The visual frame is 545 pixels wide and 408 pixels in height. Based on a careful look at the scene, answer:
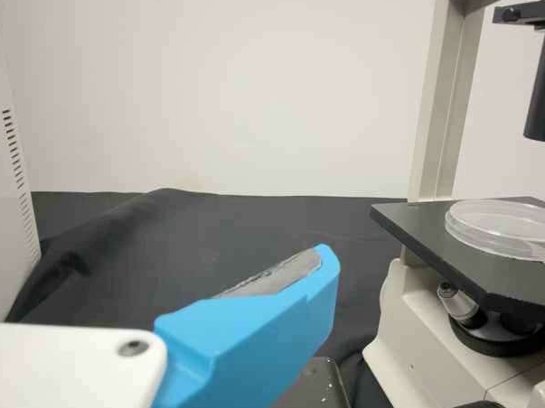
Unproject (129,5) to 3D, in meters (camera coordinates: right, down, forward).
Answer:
(-0.311, -0.433, 0.873)

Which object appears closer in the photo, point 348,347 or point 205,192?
point 348,347

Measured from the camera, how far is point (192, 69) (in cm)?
91.1

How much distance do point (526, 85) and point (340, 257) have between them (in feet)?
1.984

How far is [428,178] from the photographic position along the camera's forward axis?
1.360 feet

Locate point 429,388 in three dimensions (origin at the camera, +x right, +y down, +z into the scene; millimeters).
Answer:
(135, 159, 340)

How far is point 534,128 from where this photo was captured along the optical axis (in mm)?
271

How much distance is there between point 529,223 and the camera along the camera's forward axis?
308mm

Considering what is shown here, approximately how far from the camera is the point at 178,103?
936mm

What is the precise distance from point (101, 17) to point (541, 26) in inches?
34.88

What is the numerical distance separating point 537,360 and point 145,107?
2.918 feet

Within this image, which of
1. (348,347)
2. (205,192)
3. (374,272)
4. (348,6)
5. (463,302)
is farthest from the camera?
(205,192)

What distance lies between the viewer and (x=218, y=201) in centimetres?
95.0

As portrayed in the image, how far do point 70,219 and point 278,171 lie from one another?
0.475 m

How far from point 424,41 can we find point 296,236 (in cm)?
52.8

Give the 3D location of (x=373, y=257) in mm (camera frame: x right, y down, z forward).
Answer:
(172, 91, 666)

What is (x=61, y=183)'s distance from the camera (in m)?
1.010

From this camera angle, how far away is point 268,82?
91.4 cm

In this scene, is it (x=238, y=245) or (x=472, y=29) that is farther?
(x=238, y=245)

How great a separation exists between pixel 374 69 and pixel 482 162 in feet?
1.102

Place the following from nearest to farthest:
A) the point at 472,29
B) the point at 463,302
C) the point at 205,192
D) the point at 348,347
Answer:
1. the point at 463,302
2. the point at 472,29
3. the point at 348,347
4. the point at 205,192

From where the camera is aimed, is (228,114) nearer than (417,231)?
No

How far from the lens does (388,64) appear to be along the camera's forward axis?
894 millimetres
